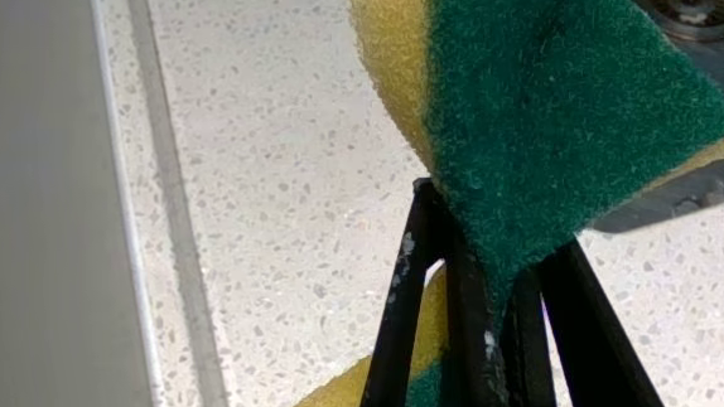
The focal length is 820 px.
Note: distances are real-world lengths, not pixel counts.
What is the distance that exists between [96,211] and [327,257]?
3.32 inches

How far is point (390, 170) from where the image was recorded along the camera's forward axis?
324 millimetres

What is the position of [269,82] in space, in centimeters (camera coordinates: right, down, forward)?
(-3.8, -4.9, 34.4)

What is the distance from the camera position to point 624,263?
31.9 cm

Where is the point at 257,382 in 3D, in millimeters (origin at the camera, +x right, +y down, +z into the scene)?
(-37, 63, 293)

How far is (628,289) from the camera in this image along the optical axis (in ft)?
1.021

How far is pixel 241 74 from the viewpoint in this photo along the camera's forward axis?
1.137 ft

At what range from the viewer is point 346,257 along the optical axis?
312mm

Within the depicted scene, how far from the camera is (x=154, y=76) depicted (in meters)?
0.343

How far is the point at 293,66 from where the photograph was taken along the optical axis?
34.8 cm

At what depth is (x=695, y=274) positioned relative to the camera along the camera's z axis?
314 millimetres

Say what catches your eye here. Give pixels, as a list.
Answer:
- green-and-yellow sponge (551, 81)
